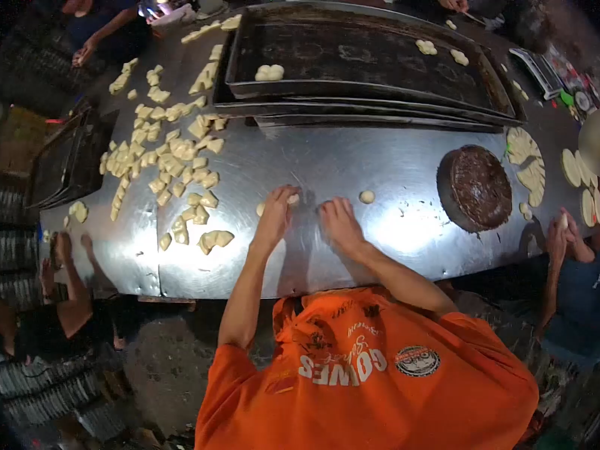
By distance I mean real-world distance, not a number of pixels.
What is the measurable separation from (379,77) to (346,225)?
1.290 feet

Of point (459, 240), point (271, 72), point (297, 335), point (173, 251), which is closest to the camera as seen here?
point (297, 335)

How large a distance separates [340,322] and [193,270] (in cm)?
42.7

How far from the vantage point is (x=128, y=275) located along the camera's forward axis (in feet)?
1.941

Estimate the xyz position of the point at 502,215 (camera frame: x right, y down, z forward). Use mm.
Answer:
(583, -31, 474)

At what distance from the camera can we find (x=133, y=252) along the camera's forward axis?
59.9 centimetres

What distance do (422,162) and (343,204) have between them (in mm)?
272

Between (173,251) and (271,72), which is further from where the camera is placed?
(173,251)

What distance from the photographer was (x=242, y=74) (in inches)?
17.98

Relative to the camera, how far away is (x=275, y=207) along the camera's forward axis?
0.481 m

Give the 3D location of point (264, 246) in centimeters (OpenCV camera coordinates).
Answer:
(-7.0, 4.3, 44.8)

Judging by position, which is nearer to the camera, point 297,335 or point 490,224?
point 297,335

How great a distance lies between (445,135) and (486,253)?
37.7 centimetres

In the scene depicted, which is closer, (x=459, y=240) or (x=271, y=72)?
(x=271, y=72)

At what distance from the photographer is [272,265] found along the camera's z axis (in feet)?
1.916

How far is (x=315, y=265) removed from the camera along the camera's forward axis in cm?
55.3

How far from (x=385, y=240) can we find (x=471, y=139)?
452 millimetres

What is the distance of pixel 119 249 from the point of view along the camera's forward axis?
1.959 ft

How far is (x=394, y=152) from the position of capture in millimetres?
572

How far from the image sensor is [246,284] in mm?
424

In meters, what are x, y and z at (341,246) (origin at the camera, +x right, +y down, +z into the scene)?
(0.094, 0.049, 0.513)

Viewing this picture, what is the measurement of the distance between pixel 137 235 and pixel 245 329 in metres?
0.496

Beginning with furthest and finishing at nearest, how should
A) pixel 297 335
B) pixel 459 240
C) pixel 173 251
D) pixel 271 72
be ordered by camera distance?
pixel 173 251 → pixel 459 240 → pixel 271 72 → pixel 297 335
